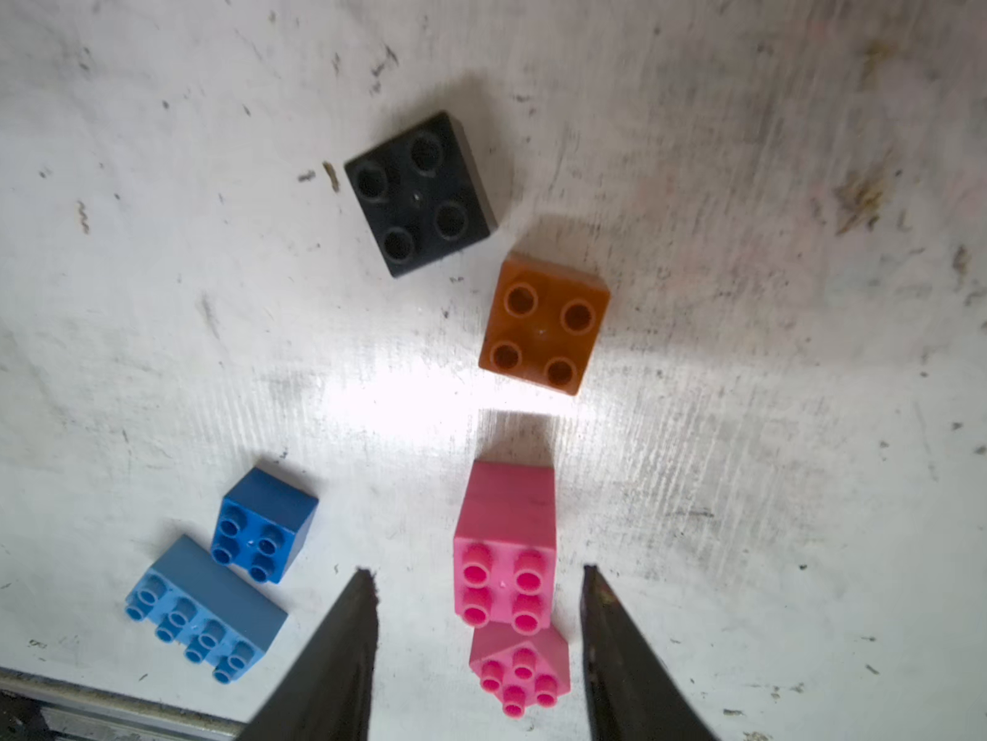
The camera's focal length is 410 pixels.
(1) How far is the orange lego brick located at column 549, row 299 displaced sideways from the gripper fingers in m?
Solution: Right 0.019 m.
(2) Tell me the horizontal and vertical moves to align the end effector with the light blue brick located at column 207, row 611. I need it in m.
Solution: Left 0.125 m / down 0.091 m.
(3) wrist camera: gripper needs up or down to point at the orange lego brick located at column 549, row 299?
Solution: Up.
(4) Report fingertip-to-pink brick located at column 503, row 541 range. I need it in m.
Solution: 0.031 m.
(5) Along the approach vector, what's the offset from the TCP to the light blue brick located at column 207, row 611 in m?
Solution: 0.058 m.
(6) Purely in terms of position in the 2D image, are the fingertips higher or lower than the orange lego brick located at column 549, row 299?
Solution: Lower.
